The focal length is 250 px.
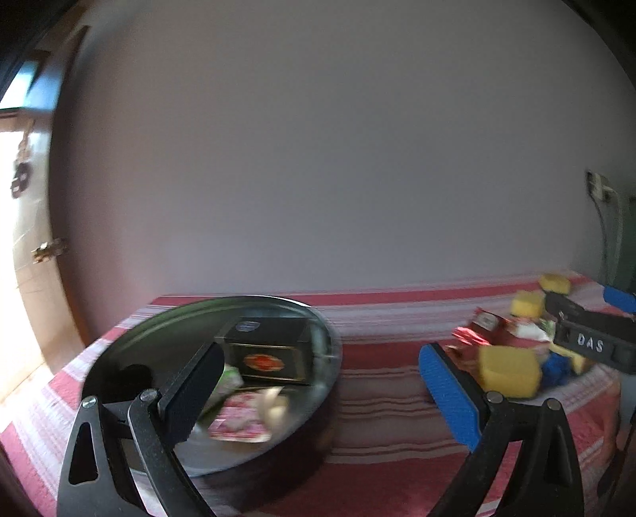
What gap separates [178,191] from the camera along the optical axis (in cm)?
47.0

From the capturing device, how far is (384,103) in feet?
1.229

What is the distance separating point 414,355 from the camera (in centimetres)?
27.1

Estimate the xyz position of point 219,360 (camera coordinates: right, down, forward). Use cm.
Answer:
(-4.5, 4.0, 9.8)

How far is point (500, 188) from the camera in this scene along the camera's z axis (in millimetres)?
400

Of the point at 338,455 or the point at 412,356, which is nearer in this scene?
the point at 338,455

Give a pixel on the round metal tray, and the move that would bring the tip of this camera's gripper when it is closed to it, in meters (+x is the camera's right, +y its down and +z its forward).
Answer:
(318, 338), offset (-0.002, 0.029, 0.101)

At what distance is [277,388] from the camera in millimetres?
230

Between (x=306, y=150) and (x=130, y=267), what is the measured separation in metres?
0.575

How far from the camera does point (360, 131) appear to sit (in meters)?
0.400

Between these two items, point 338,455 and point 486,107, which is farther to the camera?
point 486,107

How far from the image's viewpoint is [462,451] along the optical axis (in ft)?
0.433

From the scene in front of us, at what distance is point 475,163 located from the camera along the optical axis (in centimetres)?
39.2

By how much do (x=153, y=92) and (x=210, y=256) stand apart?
18.94 inches

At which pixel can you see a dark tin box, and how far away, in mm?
(270, 350), 227 mm

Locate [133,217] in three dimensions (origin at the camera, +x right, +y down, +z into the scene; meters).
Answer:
(-0.495, -0.145, 0.501)

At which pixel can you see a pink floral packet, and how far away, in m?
(242, 421), 0.174 m

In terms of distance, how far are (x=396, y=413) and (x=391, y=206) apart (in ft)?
1.195

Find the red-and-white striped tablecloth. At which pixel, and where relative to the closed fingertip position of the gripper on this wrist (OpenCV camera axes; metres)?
[381, 330], offset (0.089, 0.048, 0.207)

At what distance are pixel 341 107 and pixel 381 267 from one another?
0.327 meters

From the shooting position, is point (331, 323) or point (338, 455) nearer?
point (338, 455)

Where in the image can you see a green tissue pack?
[230, 378]
